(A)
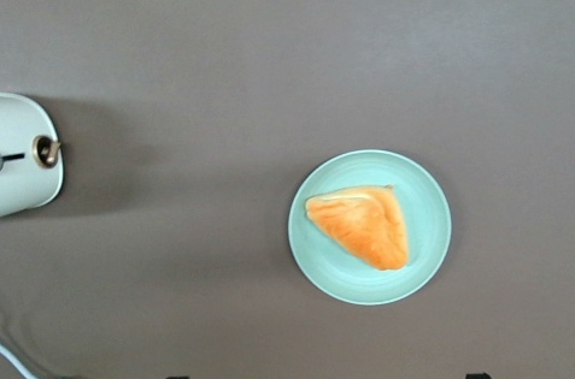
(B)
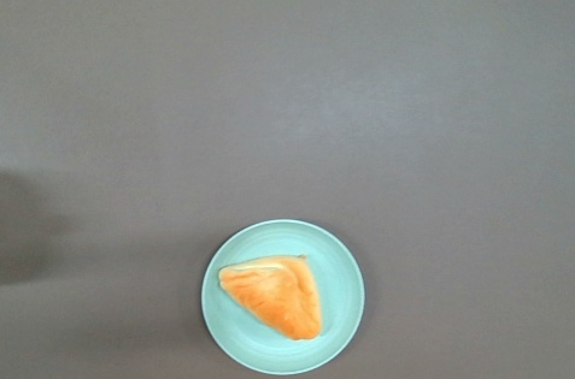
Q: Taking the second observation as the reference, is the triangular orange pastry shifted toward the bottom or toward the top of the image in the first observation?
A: toward the top
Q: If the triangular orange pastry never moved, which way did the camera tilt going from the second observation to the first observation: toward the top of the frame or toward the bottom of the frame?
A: toward the bottom of the frame
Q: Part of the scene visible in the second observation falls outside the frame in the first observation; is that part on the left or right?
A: right
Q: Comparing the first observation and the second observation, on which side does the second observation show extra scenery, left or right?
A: right
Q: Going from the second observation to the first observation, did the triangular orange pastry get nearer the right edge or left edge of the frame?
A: right edge
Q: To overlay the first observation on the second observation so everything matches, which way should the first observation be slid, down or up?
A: down
